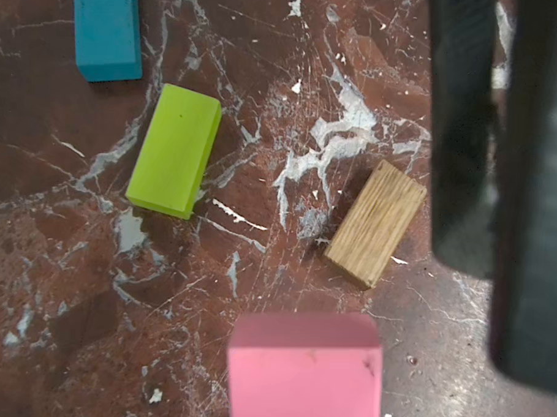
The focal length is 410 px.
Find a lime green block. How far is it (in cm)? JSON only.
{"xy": [185, 122], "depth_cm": 21.1}
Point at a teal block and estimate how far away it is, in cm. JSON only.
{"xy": [108, 48], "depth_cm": 21.6}
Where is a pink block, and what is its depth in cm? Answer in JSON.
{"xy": [304, 359], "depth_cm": 7.4}
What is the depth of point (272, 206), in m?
0.223
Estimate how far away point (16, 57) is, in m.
0.224
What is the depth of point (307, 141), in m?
0.233
